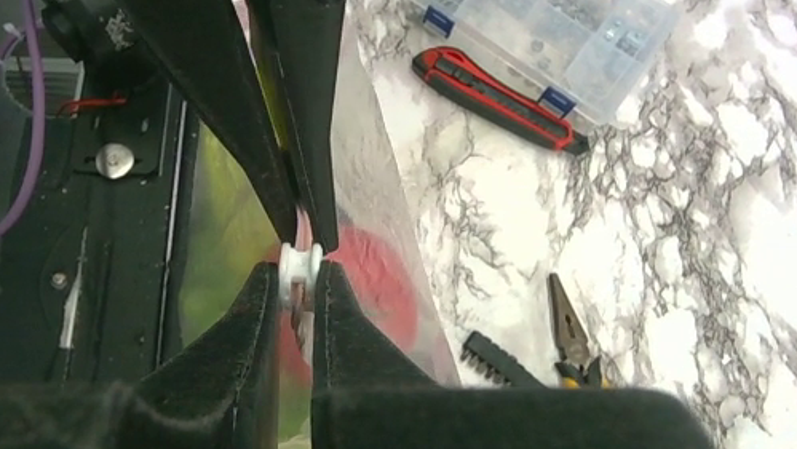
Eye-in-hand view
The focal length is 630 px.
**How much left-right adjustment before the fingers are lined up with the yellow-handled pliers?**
7.4 inches right

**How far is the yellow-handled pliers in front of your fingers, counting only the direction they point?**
4.4 inches

